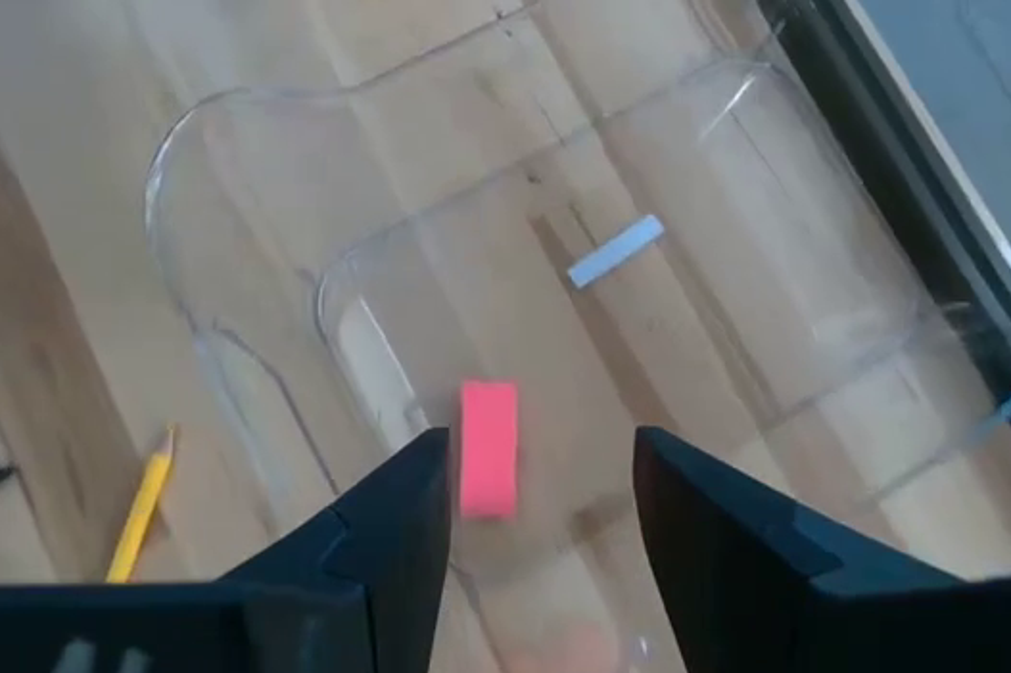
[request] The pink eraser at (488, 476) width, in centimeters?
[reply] 2cm
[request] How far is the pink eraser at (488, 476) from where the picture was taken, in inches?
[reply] 9in
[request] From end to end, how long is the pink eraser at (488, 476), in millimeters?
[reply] 52mm
